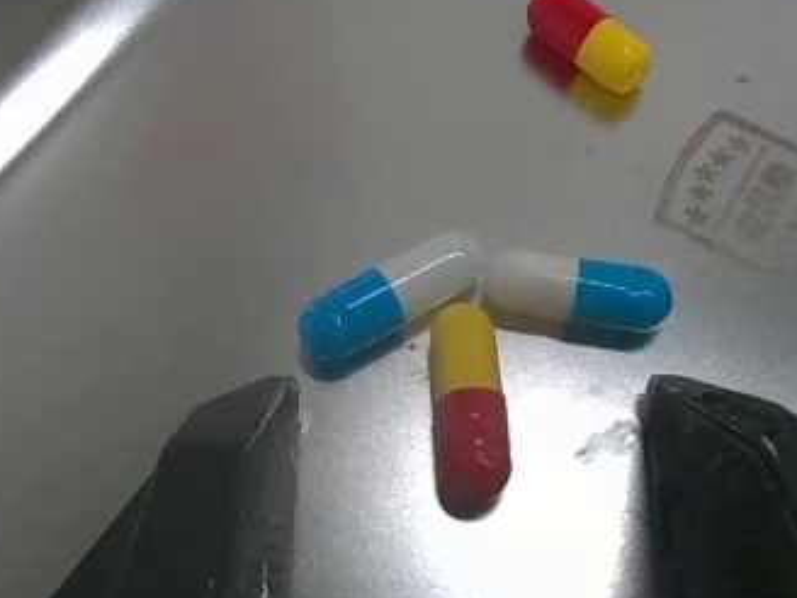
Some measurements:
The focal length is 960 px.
What's the length of the vector from the blue-white capsule at pixel 598,292 to the red-yellow capsule at pixel 465,351? Give it in cm.
1.7 centimeters
What is the real-world size of the blue-white capsule at pixel 598,292 at its longest? Give it in cm.
2.0 centimeters
How far is the red-yellow capsule at pixel 465,351 from where the picture was taken?
1. 6.0 centimeters 2. 10.3 centimeters
2
Actual length of the red-yellow capsule at pixel 465,351, please.
1. 13.6 centimeters 2. 7.4 centimeters 3. 2.2 centimeters 4. 4.1 centimeters
3
